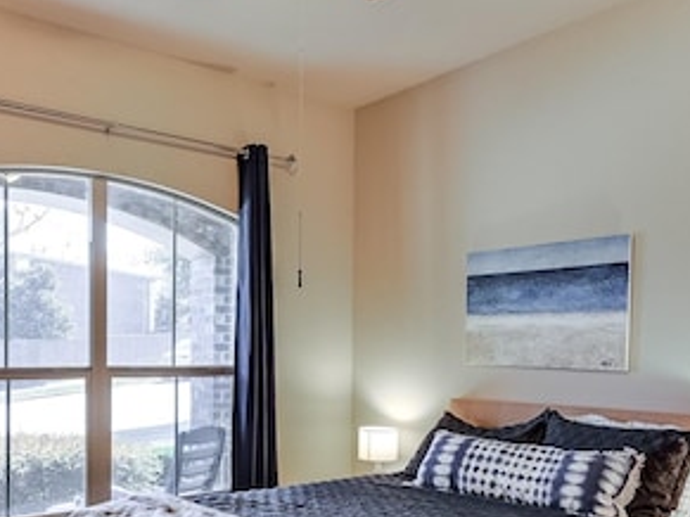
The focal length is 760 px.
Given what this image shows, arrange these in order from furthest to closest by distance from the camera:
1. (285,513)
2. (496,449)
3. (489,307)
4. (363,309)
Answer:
(363,309), (489,307), (496,449), (285,513)

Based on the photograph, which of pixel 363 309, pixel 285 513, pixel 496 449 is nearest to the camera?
pixel 285 513

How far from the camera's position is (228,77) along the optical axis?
14.0 feet

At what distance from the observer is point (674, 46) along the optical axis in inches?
133

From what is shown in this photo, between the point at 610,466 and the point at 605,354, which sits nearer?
the point at 610,466

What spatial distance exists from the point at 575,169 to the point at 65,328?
2.54 m

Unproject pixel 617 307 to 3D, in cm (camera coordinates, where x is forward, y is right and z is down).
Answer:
(341, 119, 22)

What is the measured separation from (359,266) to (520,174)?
1.25 metres

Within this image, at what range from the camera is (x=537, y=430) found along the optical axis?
330cm

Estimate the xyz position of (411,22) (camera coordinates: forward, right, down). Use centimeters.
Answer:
(365, 29, -108)

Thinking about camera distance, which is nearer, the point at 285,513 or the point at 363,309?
the point at 285,513

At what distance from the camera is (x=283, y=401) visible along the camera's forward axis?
172 inches

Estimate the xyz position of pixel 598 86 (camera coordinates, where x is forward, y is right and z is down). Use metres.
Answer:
(3.63, 1.14, -0.77)

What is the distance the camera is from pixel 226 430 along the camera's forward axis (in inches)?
163

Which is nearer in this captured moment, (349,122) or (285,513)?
(285,513)

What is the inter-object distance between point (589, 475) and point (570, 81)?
6.20 feet

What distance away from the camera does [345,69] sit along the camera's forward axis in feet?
13.9

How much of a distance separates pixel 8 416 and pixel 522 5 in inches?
117

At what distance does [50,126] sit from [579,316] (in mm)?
2621

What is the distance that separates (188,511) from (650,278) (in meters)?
2.16

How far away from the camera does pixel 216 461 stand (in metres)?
4.11

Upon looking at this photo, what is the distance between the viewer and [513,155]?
395 cm

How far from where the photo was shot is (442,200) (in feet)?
14.0
